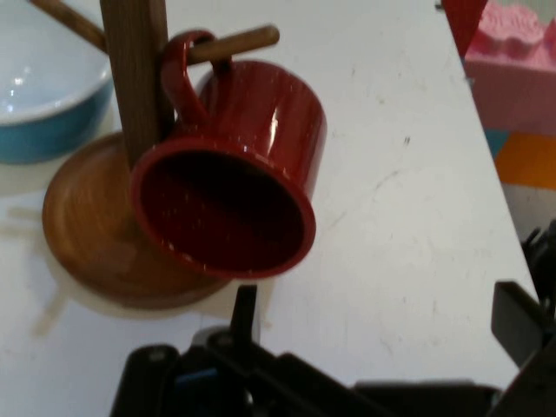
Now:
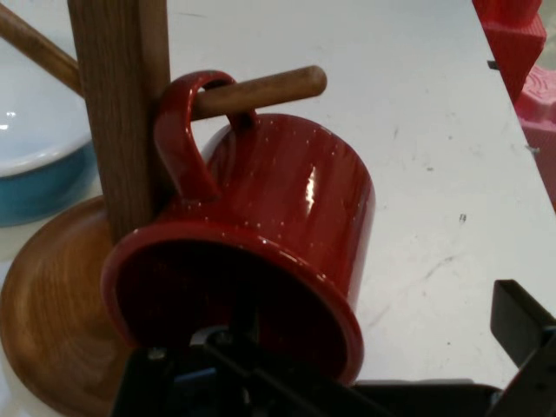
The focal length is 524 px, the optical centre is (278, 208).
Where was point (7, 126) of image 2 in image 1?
[22, 80]
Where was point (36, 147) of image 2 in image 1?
[50, 97]
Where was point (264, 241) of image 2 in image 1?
[243, 149]
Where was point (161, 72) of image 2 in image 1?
[162, 33]
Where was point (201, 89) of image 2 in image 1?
[192, 44]
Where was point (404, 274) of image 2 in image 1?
[358, 187]
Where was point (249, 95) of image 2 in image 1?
[227, 47]
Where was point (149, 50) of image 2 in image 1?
[154, 17]
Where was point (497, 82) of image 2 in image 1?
[442, 23]
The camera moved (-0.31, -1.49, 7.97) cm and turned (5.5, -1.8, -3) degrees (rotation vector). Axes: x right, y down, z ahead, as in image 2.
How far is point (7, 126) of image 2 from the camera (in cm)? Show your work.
Match in image 1: (22, 80)
Lens distortion: small
Corrected for the turn = (22, 80) rotated by (-5.5, 1.8, 3) degrees = (52, 121)
Shift in x = 52 - 7 = 45 px
Pixels from centre = 52 - 278 = -226 px
Depth = (focal length * move right - pixels from centre * move ahead) / shift = (524 * (-0.31) - (-226) * 7.97) / 45 = (-162.44 - (-1801.22)) / 45 = 1638.78 / 45 = 36.4 cm
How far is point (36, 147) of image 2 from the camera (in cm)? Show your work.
Match in image 1: (50, 97)
Lens distortion: small
Corrected for the turn = (50, 97) rotated by (-5.5, 1.8, 3) degrees = (77, 139)
Shift in x = 77 - 36 = 41 px
Pixels from centre = 77 - 278 = -201 px
Depth = (focal length * move right - pixels from centre * move ahead) / shift = (524 * (-0.31) - (-201) * 7.97) / 41 = (-162.44 - (-1601.97)) / 41 = 1439.53 / 41 = 35.1 cm
